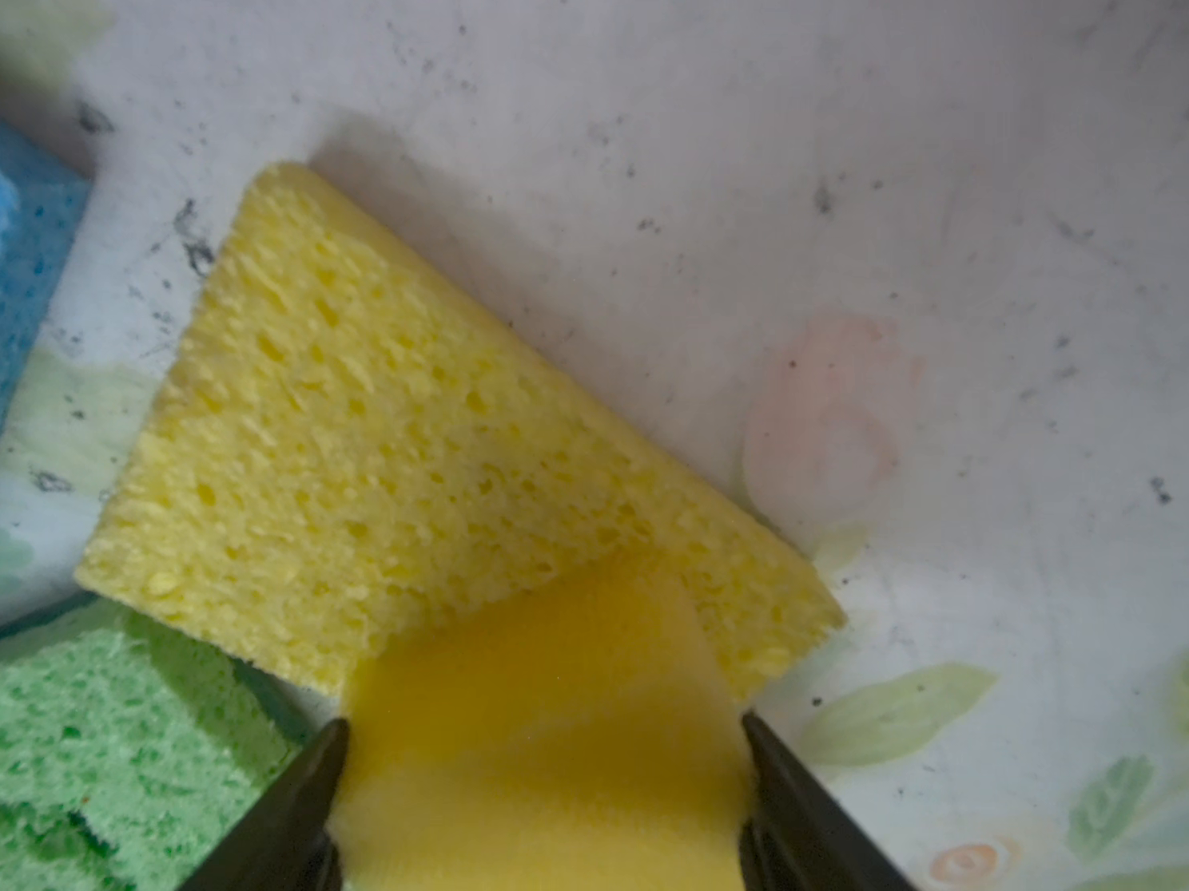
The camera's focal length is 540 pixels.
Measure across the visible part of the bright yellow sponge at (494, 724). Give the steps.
True size ~ 6.1 cm
Endpoints: (350, 724), (738, 724)
Apparent size = 738 - 350 = 388 px
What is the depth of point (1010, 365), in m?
0.101
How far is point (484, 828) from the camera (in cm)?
7.4
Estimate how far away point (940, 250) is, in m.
0.092
